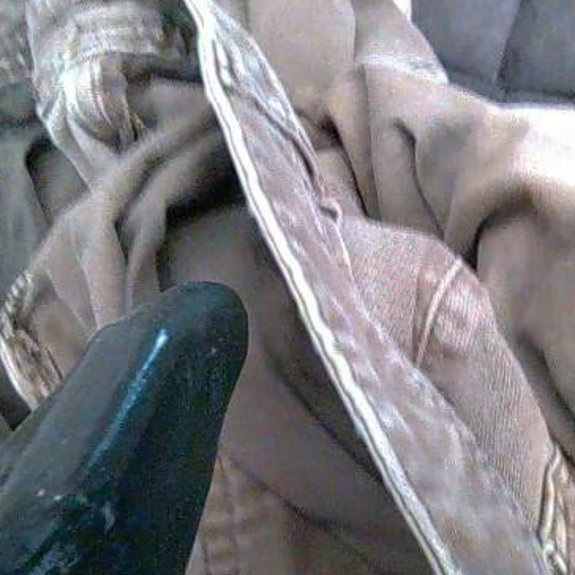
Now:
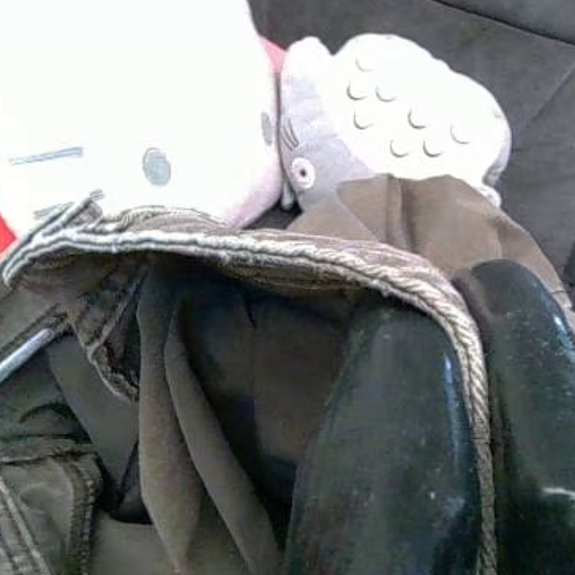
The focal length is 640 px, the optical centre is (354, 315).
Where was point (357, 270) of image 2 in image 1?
moved
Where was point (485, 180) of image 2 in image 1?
out of view
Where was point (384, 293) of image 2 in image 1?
moved
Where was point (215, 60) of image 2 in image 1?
out of view
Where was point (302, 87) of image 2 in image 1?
out of view
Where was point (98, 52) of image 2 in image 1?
out of view
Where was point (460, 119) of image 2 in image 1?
out of view
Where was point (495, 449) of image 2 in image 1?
on the gripper
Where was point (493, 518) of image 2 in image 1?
on the gripper
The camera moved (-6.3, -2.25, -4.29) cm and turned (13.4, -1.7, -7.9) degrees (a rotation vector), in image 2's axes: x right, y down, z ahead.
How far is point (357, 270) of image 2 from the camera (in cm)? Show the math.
In image 1: it moved, so can't triangulate
Depth by eye: about 7.6 cm
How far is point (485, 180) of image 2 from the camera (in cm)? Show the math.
In image 1: out of view, so can't triangulate
Depth by eye: about 78.9 cm
